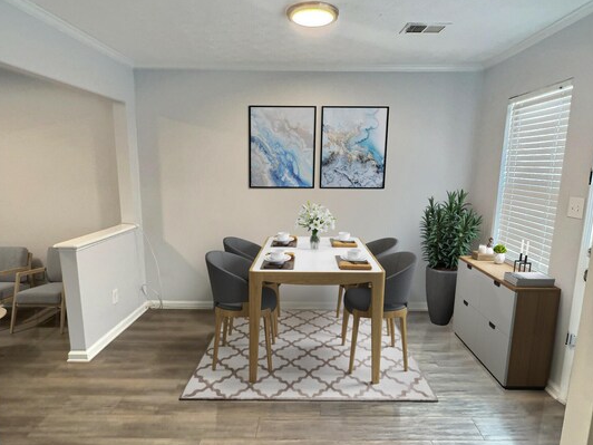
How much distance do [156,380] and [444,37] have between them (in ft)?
11.5

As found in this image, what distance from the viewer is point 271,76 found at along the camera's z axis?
379cm

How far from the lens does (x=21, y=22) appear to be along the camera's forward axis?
2401 mm

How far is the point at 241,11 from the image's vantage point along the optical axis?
96.6 inches

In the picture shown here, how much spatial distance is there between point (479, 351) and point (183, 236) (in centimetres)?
320

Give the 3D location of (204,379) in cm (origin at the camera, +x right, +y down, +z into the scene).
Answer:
(-70, 121, 270)

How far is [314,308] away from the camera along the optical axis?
4.13 meters

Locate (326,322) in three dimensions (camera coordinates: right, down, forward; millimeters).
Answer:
(319, 1071, 3724)

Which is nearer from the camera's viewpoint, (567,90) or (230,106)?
(567,90)

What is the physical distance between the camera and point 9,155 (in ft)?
13.1

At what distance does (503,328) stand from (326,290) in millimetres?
1956

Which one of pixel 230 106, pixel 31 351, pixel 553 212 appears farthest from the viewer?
pixel 230 106

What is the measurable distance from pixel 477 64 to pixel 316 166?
1.92m

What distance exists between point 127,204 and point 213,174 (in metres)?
0.96

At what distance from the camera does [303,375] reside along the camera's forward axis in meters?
2.74

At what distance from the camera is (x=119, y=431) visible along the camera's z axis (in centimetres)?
218

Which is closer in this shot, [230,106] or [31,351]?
[31,351]

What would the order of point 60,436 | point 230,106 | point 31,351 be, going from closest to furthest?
point 60,436 < point 31,351 < point 230,106

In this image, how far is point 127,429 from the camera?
7.19 feet

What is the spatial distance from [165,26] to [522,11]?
2504mm

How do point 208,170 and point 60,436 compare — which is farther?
point 208,170

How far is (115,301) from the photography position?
11.5 ft

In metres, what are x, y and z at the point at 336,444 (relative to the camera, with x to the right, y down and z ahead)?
(0.24, 1.31, 2.04)
